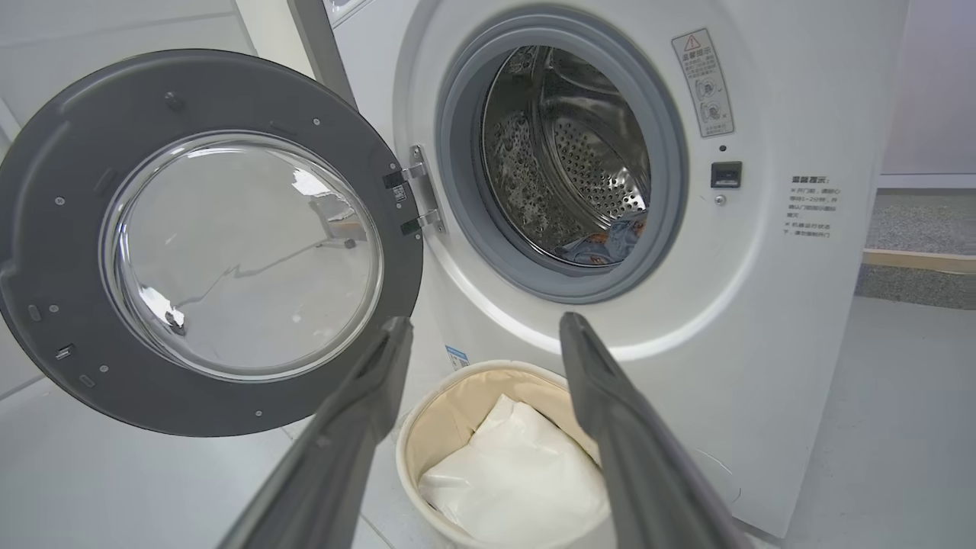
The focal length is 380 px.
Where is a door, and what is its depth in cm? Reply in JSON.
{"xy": [69, 168], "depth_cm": 33.5}
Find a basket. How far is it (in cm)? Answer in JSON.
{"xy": [427, 435], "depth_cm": 56.4}
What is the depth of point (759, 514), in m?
0.455
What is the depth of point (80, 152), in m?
0.338
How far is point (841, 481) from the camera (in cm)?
52.2
